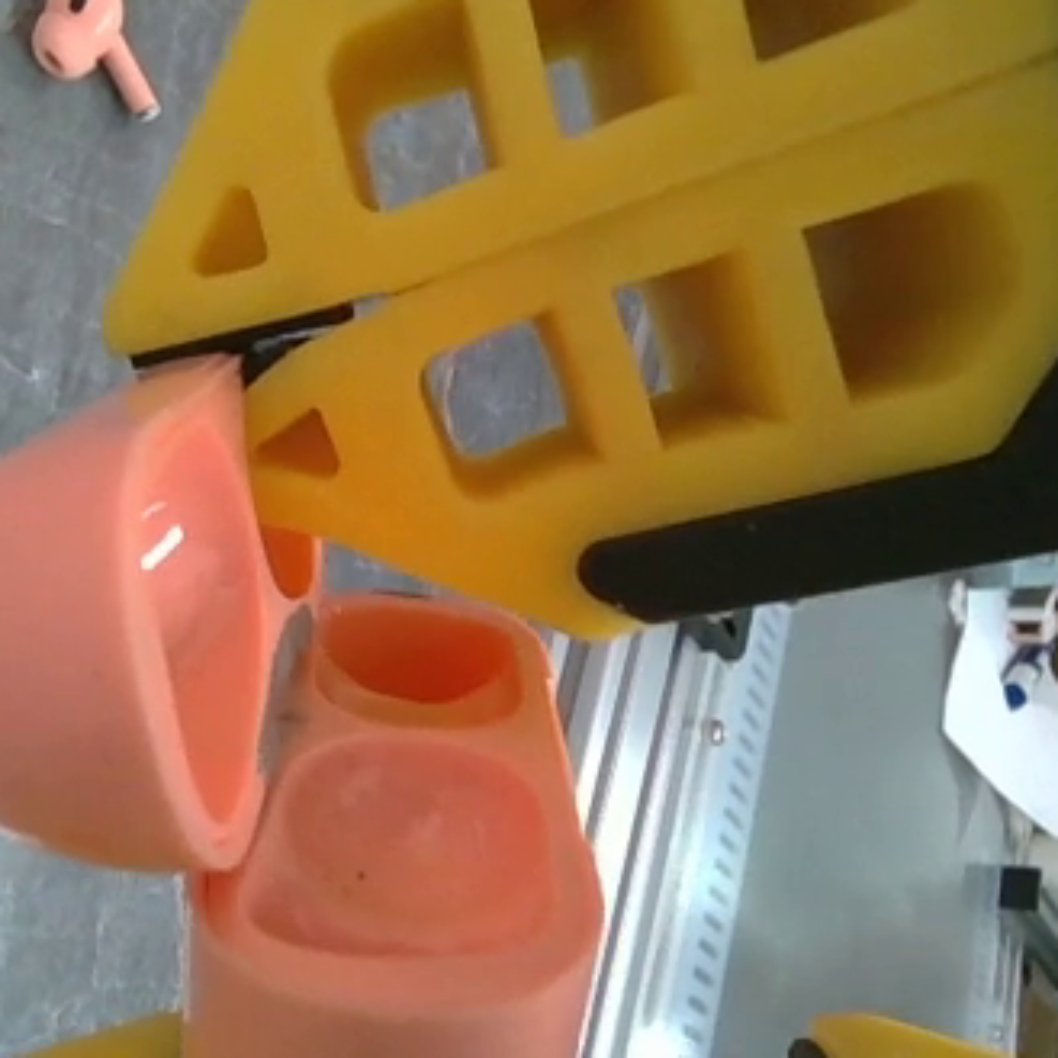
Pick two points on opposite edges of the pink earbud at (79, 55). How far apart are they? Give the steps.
Actual size ≈ 1.8 cm
Edge pixels: (45, 67), (124, 40)
Size in the image = √((124 − 45)² + (67 − 40)²) = 83 px
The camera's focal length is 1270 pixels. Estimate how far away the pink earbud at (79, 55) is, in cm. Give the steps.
Distance from the camera = focal length × actual size / size in the image = 1270 × 1.8 / 83 = 27.5 cm
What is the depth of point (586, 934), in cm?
6.4
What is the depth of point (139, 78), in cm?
27.9
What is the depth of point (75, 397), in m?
0.269
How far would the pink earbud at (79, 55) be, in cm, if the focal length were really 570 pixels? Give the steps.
Distance from the camera = focal length × actual size / size in the image = 570 × 1.8 / 83 = 12.4 cm
